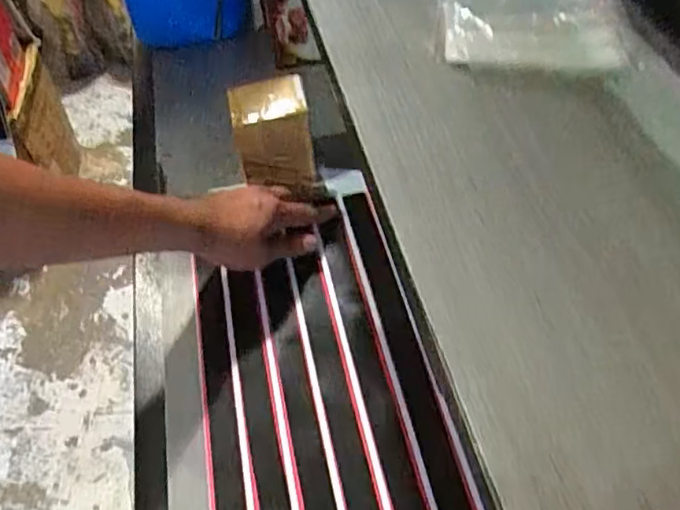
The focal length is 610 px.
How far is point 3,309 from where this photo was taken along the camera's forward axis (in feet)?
5.12

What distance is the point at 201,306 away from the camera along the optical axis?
614 millimetres

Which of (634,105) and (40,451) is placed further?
(40,451)

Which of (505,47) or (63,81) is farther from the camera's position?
(63,81)

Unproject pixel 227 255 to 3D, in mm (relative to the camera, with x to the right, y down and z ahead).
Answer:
(-107, 0, 569)

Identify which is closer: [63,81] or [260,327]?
[260,327]

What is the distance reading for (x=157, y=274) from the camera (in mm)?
647

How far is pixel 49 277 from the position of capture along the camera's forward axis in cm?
160.1

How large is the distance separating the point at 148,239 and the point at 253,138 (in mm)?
185

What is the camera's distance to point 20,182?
404mm

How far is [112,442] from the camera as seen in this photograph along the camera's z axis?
51.78 inches

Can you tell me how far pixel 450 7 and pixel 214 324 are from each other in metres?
0.37

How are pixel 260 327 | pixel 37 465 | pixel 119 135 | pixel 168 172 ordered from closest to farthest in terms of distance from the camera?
pixel 260 327
pixel 168 172
pixel 37 465
pixel 119 135

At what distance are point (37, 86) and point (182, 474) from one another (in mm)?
1556

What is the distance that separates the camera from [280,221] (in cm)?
60.1

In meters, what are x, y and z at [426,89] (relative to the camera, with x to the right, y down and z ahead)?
(0.051, -0.100, 0.367)

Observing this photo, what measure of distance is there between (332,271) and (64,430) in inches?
39.30

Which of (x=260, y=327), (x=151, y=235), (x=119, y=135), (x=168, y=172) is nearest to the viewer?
(x=151, y=235)

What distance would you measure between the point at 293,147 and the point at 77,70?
1.97 metres

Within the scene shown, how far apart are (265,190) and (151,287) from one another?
0.17 metres

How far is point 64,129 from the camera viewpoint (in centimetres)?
176.5

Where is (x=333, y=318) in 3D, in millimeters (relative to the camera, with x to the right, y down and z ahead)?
(-8, 61, 604)

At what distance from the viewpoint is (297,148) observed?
65.7 centimetres
